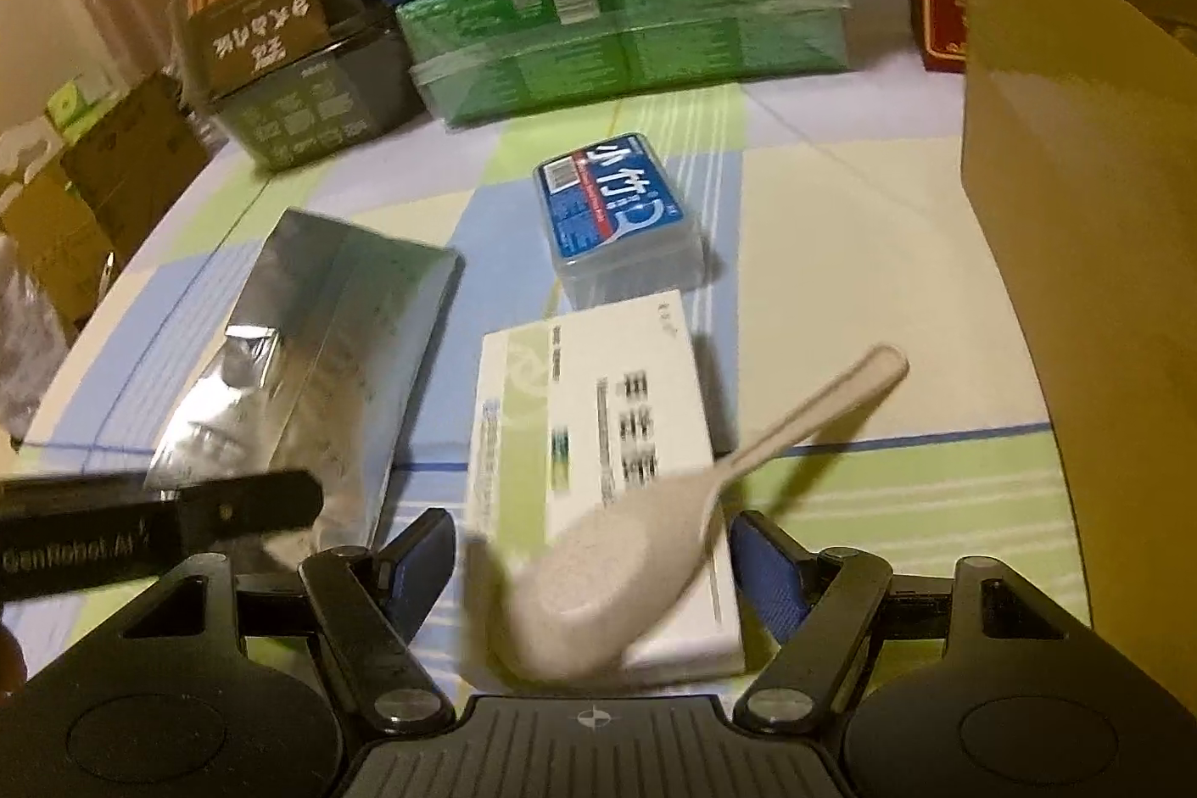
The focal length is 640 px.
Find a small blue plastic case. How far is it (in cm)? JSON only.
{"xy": [620, 233], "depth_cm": 23.0}
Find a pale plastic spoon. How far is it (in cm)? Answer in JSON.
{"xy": [625, 562], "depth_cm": 14.7}
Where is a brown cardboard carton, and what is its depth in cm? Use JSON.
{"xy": [1092, 114], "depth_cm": 10.7}
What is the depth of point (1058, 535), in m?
0.144
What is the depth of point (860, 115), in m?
0.295
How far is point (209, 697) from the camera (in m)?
0.051
